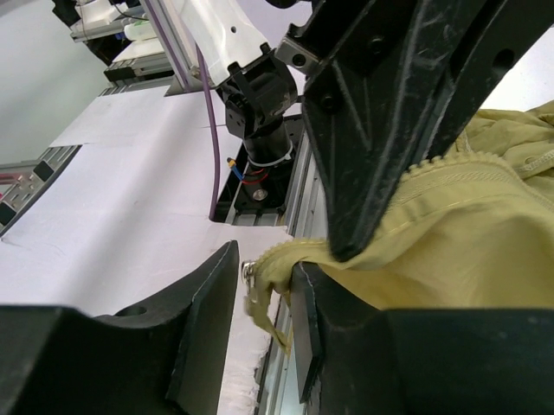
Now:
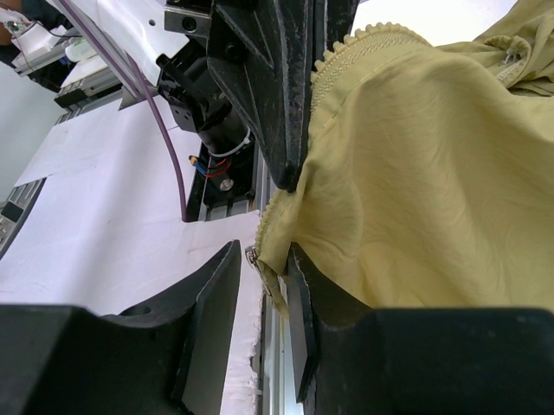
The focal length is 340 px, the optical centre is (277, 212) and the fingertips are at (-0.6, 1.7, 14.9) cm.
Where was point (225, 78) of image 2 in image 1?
[313, 125]
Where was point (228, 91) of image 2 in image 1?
[312, 138]
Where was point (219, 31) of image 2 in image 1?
[324, 80]
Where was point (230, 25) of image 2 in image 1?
[341, 86]
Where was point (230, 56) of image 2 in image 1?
[324, 105]
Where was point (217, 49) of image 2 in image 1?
[314, 93]
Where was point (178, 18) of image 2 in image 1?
[291, 52]
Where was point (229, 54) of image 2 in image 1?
[324, 103]
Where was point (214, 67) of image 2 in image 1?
[306, 110]
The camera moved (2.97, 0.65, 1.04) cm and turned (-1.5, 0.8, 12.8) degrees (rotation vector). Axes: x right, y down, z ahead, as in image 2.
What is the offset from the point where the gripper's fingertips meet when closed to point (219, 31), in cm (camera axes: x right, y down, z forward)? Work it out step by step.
Same point in image 1: (324, 80)
Lens distortion: small
Without the rotation = (324, 80) rotated by (1.5, -0.8, -12.8) degrees = (288, 63)
Shift in x = 288 - 219 = 69 px
Pixels from centre = 288 - 277 = 11 px
Depth = (focal length · move right - pixels from centre · move ahead) / shift = (340 · 2.97 - 11 · 1.04) / 69 = (1009.8 - 11.44) / 69 = 998.36 / 69 = 14.5 cm
Right of the camera = (x - centre x) · depth / focal length = (219 - 277) · 14.5 / 340 = -2.5 cm
Down from the camera = (y - centre y) · depth / focal length = (31 - 212) · 14.5 / 340 = -7.7 cm
From the fingertips = (right, down, depth) - fingertips = (-2.5, -7.7, 14.5) - (-0.6, 1.7, 14.9) = (-1.9, -9.4, -0.4) cm
If I closed now, would that point be between the fingertips? no
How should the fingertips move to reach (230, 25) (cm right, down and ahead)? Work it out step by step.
Same point in image 1: (341, 86)
Lens distortion: small
Without the rotation = (341, 86) rotated by (1.5, -0.8, -12.8) degrees = (306, 65)
Shift in x = 306 - 230 = 76 px
Pixels from centre = 306 - 277 = 29 px
Depth = (focal length · move right - pixels from centre · move ahead) / shift = (340 · 2.97 - 29 · 1.04) / 76 = (1009.8 - 30.16) / 76 = 979.64 / 76 = 12.9 cm
Right of the camera = (x - centre x) · depth / focal length = (230 - 277) · 12.9 / 340 = -1.8 cm
Down from the camera = (y - centre y) · depth / focal length = (25 - 212) · 12.9 / 340 = -7.1 cm
From the fingertips = (right, down, depth) - fingertips = (-1.8, -7.1, 12.9) - (-0.6, 1.7, 14.9) = (-1.2, -8.8, -2.0) cm
If I closed now, would that point be between the fingertips? no
